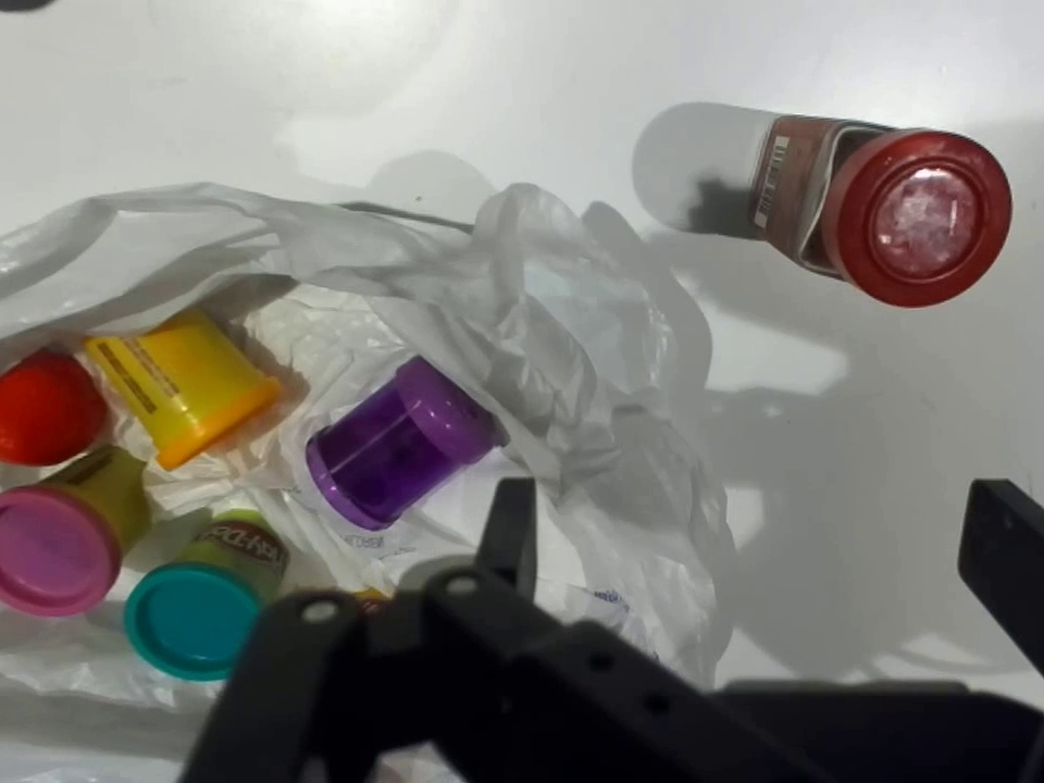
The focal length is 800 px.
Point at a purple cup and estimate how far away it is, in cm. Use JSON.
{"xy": [397, 442], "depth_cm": 29.1}
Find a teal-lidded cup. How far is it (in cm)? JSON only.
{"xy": [194, 620], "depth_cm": 30.0}
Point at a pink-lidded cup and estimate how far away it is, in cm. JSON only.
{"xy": [44, 550], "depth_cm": 28.7}
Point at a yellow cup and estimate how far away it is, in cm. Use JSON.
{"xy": [185, 380], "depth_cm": 27.6}
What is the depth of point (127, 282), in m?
0.23
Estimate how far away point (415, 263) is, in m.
0.22
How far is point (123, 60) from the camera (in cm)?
27.7
